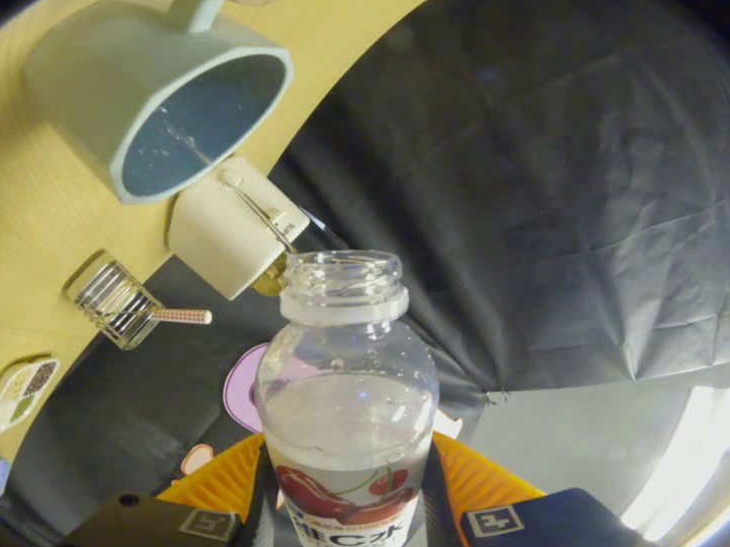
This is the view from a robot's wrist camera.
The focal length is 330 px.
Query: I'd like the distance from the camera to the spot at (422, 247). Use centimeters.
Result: 113.3 cm
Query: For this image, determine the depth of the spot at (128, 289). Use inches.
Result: 12.5 in
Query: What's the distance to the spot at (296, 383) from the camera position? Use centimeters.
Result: 9.2 cm
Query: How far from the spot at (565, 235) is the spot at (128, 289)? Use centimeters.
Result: 103.2 cm
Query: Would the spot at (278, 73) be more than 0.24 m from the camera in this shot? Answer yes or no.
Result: No
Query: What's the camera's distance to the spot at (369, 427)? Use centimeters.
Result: 8.7 cm
